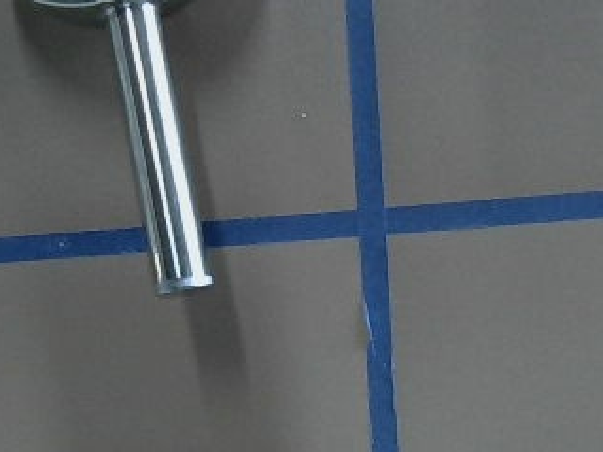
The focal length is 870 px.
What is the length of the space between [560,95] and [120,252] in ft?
0.56

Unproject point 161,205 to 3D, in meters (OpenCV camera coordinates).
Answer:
(-0.044, -0.006, 0.277)

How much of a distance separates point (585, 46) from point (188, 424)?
0.657ft

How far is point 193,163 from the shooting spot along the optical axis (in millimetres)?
330

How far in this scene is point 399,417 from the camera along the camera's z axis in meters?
0.32

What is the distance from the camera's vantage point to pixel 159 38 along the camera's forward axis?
28.8cm

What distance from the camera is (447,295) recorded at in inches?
12.61

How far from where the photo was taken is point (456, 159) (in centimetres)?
32.0

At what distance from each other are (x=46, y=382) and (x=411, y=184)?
0.16 metres

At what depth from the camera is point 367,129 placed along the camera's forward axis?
1.061 feet

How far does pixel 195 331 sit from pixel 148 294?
2.3 cm

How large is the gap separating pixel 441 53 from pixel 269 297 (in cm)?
10.8

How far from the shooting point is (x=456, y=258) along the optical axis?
32.0cm

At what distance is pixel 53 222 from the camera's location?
1.100 ft

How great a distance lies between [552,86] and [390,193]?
0.07 m

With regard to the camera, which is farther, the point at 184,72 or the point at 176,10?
the point at 184,72

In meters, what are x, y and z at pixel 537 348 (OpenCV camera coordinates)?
(0.086, 0.045, 0.317)

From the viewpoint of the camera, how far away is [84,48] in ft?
1.10

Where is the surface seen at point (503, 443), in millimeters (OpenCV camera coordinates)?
(75, 80, 318)

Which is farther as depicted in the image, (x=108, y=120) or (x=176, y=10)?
(x=108, y=120)
